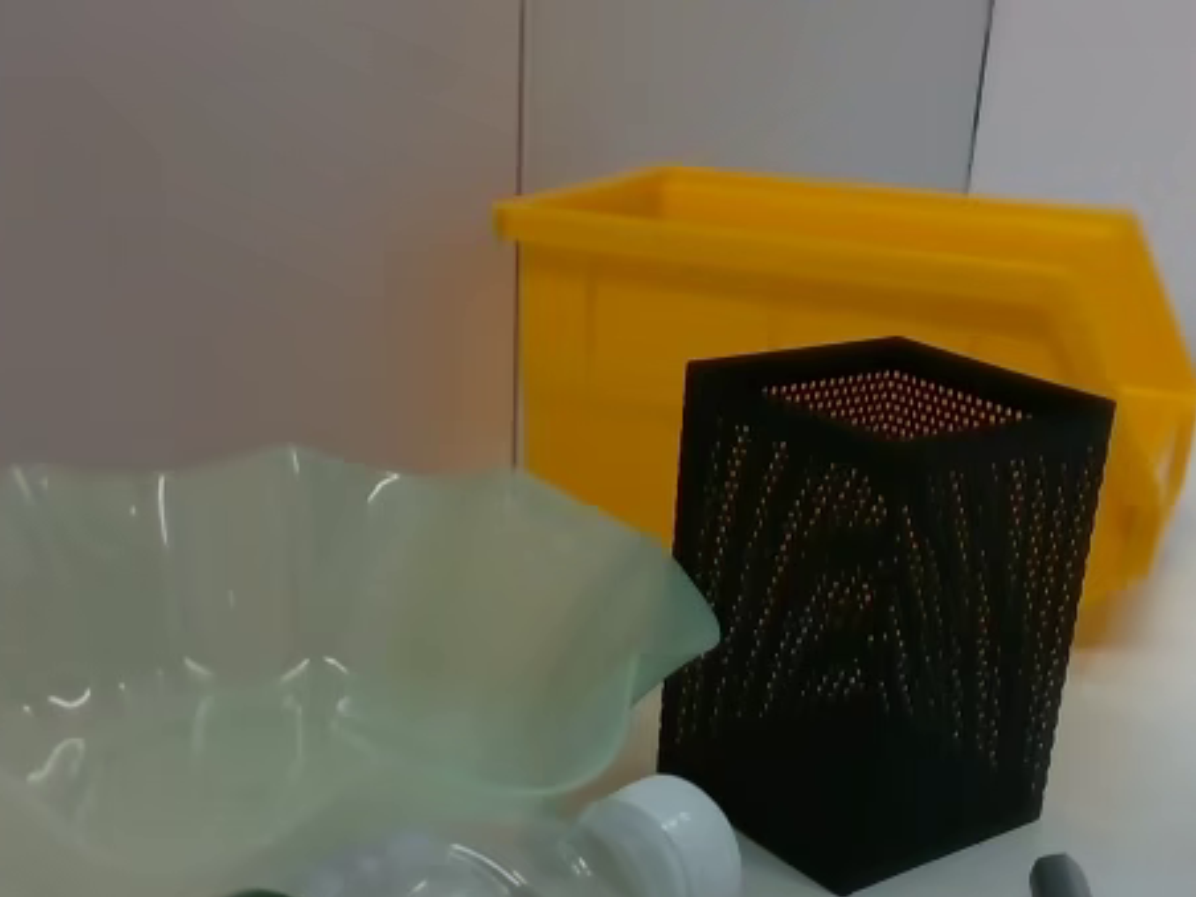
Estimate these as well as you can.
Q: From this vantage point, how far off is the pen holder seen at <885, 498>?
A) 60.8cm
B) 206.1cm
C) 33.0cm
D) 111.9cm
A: C)
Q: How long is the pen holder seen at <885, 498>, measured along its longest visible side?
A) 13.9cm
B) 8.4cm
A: A)
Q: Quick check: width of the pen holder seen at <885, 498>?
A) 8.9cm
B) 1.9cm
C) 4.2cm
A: A)
